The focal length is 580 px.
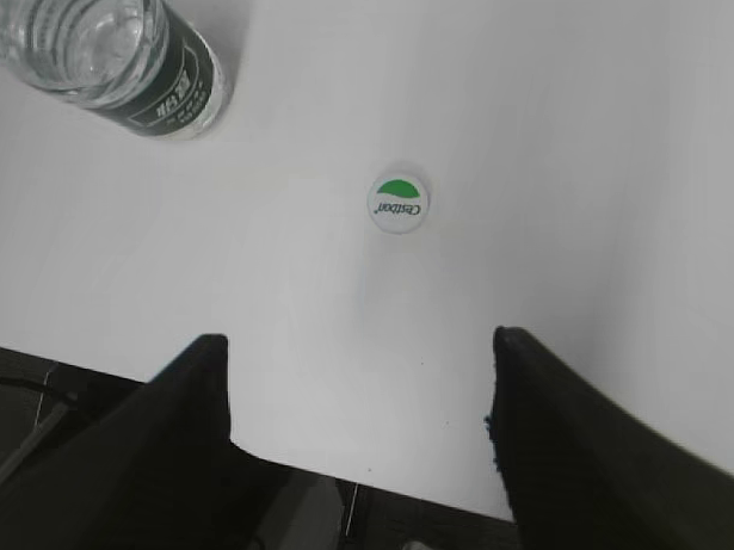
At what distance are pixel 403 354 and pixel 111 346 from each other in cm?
15.9

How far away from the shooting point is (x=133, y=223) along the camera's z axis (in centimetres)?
32.0

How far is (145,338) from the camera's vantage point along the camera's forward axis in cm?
32.2

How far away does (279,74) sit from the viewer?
0.31 m

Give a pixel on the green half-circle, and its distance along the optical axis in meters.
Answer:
[399, 187], 0.294 meters

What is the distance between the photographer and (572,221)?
0.986 feet

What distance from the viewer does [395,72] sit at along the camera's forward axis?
30.6 centimetres

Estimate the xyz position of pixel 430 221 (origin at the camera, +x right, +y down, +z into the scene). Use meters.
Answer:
(0.033, -0.028, 0.307)

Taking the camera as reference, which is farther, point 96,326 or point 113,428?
point 96,326

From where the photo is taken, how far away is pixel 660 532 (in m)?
0.06

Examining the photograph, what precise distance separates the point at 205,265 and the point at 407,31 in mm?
164

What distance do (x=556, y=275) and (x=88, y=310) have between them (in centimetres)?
25.1

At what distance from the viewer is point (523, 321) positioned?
11.98 inches

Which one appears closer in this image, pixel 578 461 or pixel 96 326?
pixel 578 461

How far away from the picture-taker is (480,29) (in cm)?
30.1

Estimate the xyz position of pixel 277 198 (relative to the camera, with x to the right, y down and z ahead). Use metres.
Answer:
(-0.048, -0.041, 0.314)

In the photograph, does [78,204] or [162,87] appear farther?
[78,204]

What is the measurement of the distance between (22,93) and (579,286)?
12.53 inches
